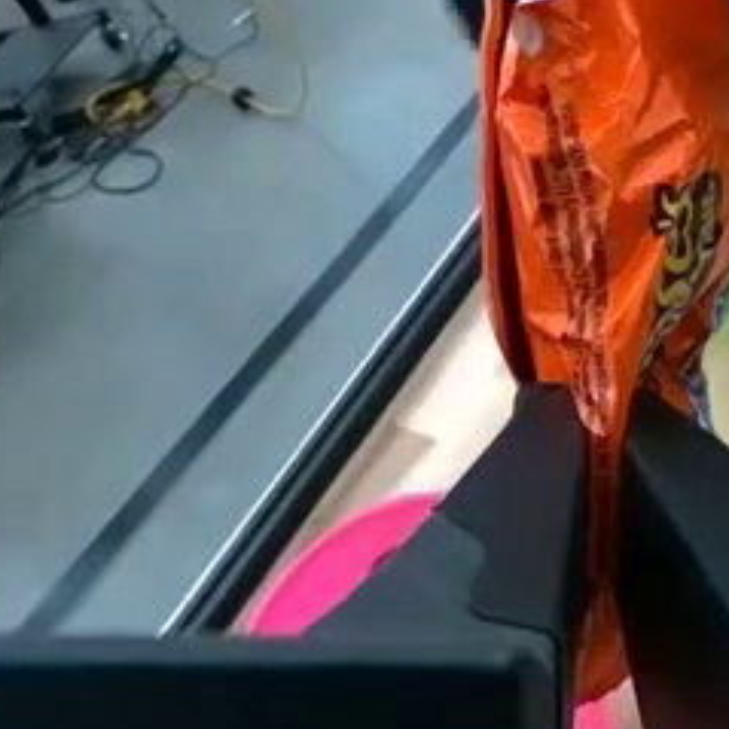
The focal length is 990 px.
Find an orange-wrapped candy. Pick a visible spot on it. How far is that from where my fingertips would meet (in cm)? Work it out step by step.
Where the fingertips would meet: at (594, 429), depth ~ 11.0 cm
Orange-wrapped candy: at (611, 32), depth ~ 9.4 cm
Forward = object depth - fingertip depth = 9.4 - 11.0 = -1.6 cm
Right of the fingertips ~ 0.0 cm
Down from the fingertips ~ -4.0 cm
Straight-line distance = sqrt(forward**2 + right**2 + down**2) = sqrt((-1.6)**2 + 0.0**2 + (-4.0)**2) = 4.3 cm
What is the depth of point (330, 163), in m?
2.495
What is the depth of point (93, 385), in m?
2.181
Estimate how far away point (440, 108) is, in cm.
249.6
